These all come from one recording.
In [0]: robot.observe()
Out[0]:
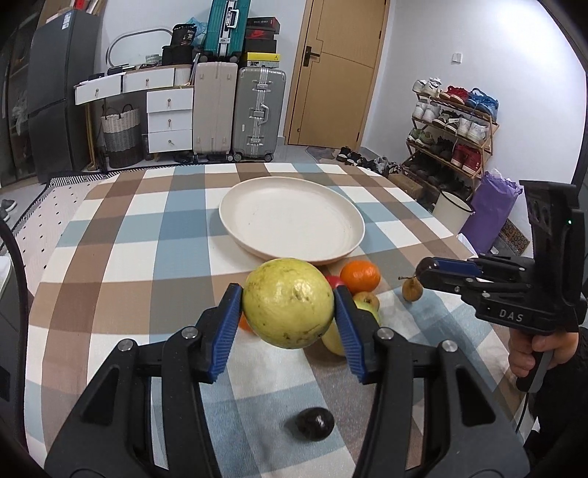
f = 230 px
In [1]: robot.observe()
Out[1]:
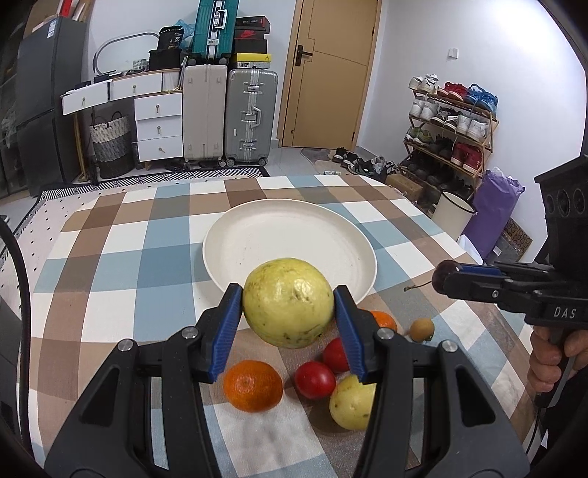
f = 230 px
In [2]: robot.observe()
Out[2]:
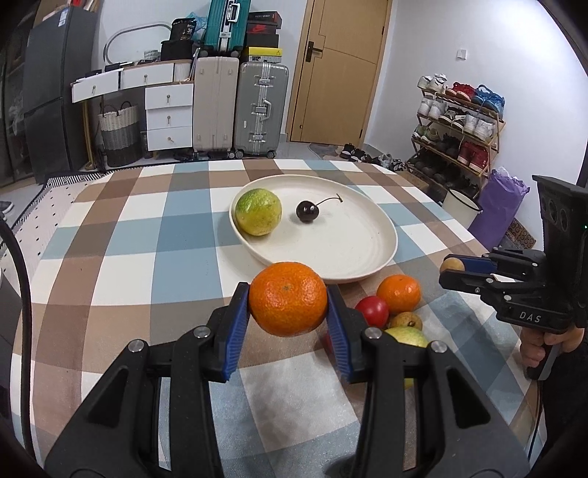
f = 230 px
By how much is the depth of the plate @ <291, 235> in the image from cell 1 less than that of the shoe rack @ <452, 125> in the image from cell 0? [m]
0.784 m
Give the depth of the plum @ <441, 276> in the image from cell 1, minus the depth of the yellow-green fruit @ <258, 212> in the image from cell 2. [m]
-0.079 m
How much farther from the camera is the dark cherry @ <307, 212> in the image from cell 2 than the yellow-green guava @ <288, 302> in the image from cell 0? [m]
0.170 m
